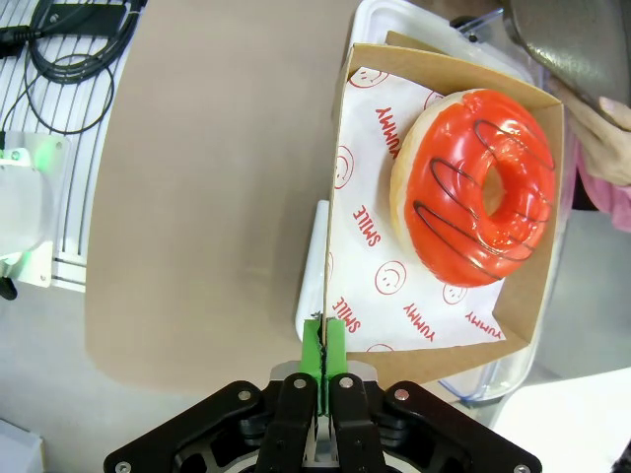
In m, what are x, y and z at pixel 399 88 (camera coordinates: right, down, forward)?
(0.046, -0.086, 0.181)

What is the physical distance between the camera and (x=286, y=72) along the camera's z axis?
0.383 metres

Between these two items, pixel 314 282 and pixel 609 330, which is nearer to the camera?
pixel 314 282

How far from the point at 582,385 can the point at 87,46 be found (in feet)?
4.142

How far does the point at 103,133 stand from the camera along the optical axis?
1.508 feet

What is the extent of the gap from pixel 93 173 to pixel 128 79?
7.72 inches

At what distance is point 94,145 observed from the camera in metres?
0.460

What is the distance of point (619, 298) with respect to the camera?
6.765 ft

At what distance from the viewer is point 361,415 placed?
0.088 metres

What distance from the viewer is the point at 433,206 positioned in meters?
0.160

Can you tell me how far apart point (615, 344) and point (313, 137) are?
3.228 metres

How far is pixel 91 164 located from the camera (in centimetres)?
46.3

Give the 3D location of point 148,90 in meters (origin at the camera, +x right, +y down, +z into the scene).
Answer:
(-0.188, -0.174, 0.347)

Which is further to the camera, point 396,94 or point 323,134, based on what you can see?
point 323,134

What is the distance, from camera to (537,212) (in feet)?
0.548

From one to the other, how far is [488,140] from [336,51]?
1.006 feet

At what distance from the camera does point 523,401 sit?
0.603 m

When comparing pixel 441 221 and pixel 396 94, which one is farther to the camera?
pixel 396 94

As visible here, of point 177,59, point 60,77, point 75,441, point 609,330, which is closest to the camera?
point 177,59

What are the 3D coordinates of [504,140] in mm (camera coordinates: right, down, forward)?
(94, -52, 157)

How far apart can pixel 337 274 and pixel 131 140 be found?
0.302 meters

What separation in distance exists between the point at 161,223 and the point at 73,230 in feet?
0.747

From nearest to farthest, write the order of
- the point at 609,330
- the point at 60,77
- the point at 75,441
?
the point at 60,77 → the point at 75,441 → the point at 609,330
